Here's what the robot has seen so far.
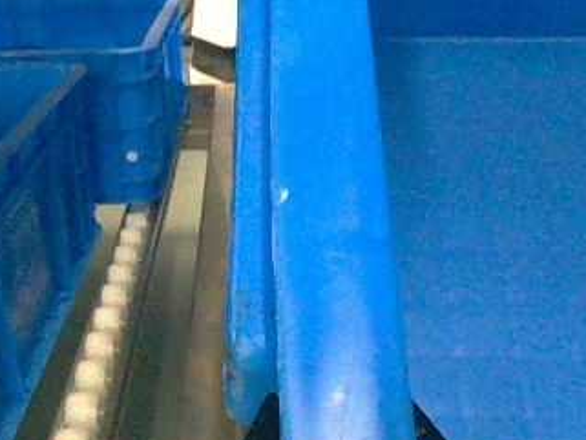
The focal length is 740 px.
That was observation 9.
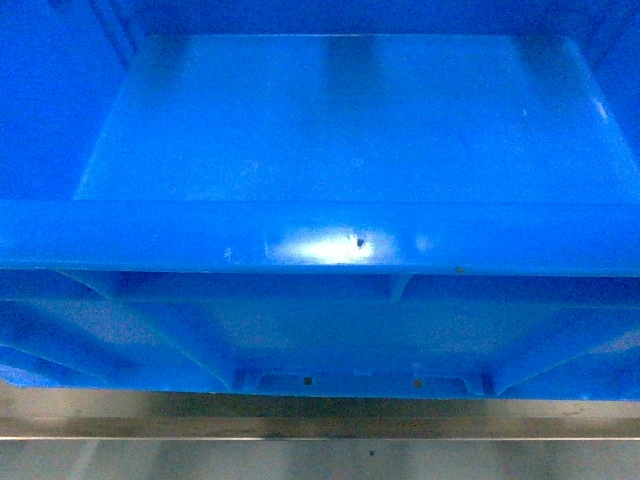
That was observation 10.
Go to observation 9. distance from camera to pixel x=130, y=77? About 27.7 inches
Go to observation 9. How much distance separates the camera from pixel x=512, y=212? About 11.4 inches
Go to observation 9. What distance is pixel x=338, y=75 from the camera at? About 4.3 inches
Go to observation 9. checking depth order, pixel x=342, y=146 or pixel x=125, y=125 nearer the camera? Pixel x=342, y=146
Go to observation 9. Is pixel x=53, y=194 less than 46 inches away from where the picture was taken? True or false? True
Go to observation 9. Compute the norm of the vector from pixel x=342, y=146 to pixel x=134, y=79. About 25.0 inches
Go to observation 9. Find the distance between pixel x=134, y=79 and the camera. About 27.7 inches
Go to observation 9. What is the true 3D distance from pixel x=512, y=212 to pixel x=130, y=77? About 19.5 inches
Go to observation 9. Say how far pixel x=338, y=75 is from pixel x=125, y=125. About 25.4 inches
